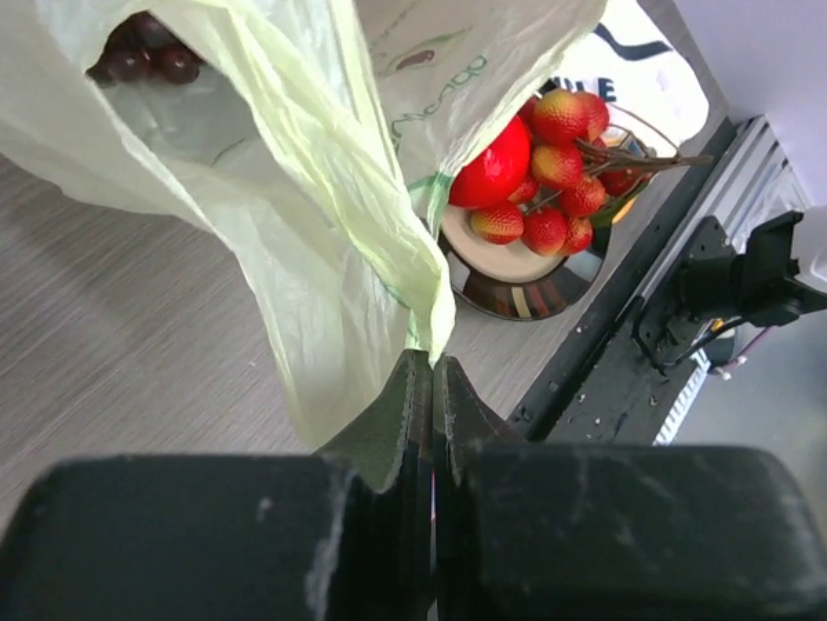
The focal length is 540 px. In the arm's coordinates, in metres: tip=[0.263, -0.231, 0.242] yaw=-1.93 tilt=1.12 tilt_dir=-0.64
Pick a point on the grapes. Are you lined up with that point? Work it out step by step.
Grapes: at (145, 51)
Spot straight below the gripper: (254, 377)
Offset right in the picture ≈ -0.078 m
Offset up in the picture ≈ 0.176 m
Picture right, in the arm's axes = (cos(yaw), sin(yaw)) = (cos(-1.93), sin(-1.93)) = (-0.352, -0.936)
Picture up, in the arm's axes = (-sin(yaw), cos(yaw)) = (0.936, -0.352)
Move = offset right · picture right + offset up · picture up = -0.078 · (-0.352, -0.936) + 0.176 · (0.936, -0.352) = (0.192, 0.011) m
New position = tip + move = (0.263, -0.231) + (0.192, 0.011) = (0.455, -0.220) m
Length of the move = √(0.192² + 0.011²) = 0.192 m
Lined up (within 0.02 m)? 0.192 ≥ 0.02, so no
